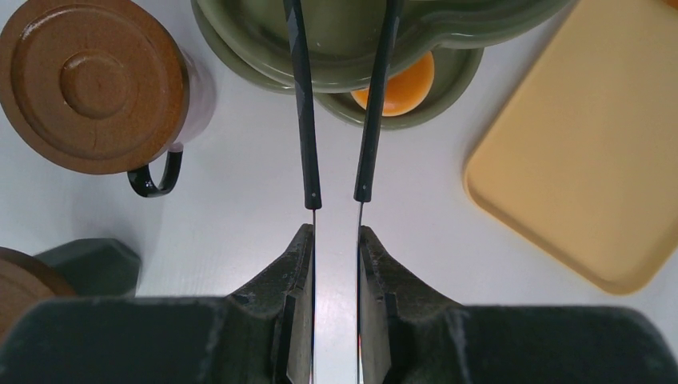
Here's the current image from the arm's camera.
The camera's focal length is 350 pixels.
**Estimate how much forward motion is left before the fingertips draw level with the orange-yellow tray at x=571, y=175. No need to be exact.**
5 in.

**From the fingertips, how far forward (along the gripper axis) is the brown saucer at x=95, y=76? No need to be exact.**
4 in.

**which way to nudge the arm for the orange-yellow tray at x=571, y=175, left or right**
Right.

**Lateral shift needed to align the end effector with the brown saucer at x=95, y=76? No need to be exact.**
Left by 6 in.

